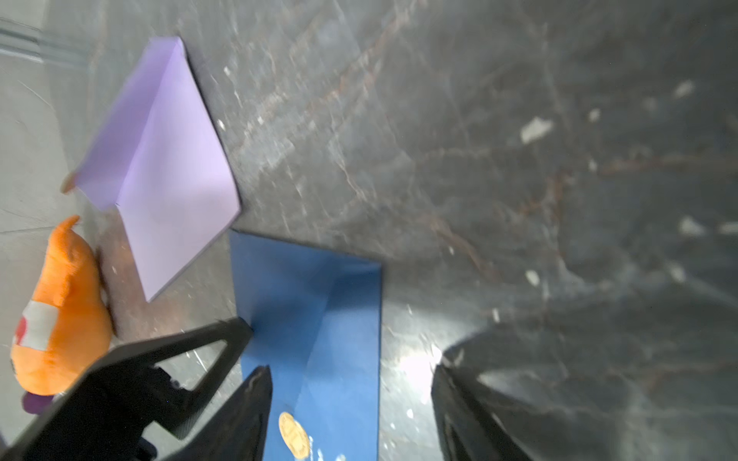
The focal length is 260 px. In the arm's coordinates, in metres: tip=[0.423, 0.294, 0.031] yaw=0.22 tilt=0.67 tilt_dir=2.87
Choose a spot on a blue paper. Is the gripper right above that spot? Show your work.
Blue paper: at (308, 293)
Where the gripper would land: (381, 353)
Gap right in the image ≈ -0.042 m
Gap up in the image ≈ 0.015 m
Image right, in the arm's axes = (cos(yaw), sin(yaw)) = (cos(0.22), sin(0.22)) = (0.976, 0.218)
Image up, in the arm's axes = (-sin(yaw), cos(yaw)) = (-0.218, 0.976)
Move = gap right × image right + gap up × image up = -0.042 × (0.976, 0.218) + 0.015 × (-0.218, 0.976) = (-0.044, 0.005) m
New position = tip + move = (0.423, 0.294) + (-0.044, 0.005) = (0.379, 0.299) m
Distance to move = √((-0.044)² + 0.005²) = 0.044 m
Lined up (within 0.02 m)? 0.044 ≥ 0.02, so no
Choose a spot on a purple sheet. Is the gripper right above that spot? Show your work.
Purple sheet: at (155, 168)
Where the gripper would land: (381, 353)
Gap right in the image ≈ -0.211 m
Gap up in the image ≈ 0.077 m
Image right, in the arm's axes = (cos(yaw), sin(yaw)) = (cos(0.22), sin(0.22)) = (0.976, 0.218)
Image up, in the arm's axes = (-sin(yaw), cos(yaw)) = (-0.218, 0.976)
Move = gap right × image right + gap up × image up = -0.211 × (0.976, 0.218) + 0.077 × (-0.218, 0.976) = (-0.223, 0.029) m
New position = tip + move = (0.423, 0.294) + (-0.223, 0.029) = (0.200, 0.323) m
Distance to move = √((-0.223)² + 0.029²) = 0.225 m
Lined up (within 0.02 m)? 0.225 ≥ 0.02, so no
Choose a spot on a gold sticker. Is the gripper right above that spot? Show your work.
Gold sticker: at (293, 433)
Where the gripper would land: (381, 353)
Gap right in the image ≈ -0.061 m
Gap up in the image ≈ -0.074 m
Image right, in the arm's axes = (cos(yaw), sin(yaw)) = (cos(0.22), sin(0.22)) = (0.976, 0.218)
Image up, in the arm's axes = (-sin(yaw), cos(yaw)) = (-0.218, 0.976)
Move = gap right × image right + gap up × image up = -0.061 × (0.976, 0.218) + (-0.074) × (-0.218, 0.976) = (-0.043, -0.086) m
New position = tip + move = (0.423, 0.294) + (-0.043, -0.086) = (0.380, 0.208) m
Distance to move = √((-0.043)² + (-0.086)²) = 0.096 m
Lined up (within 0.02 m)? 0.096 ≥ 0.02, so no
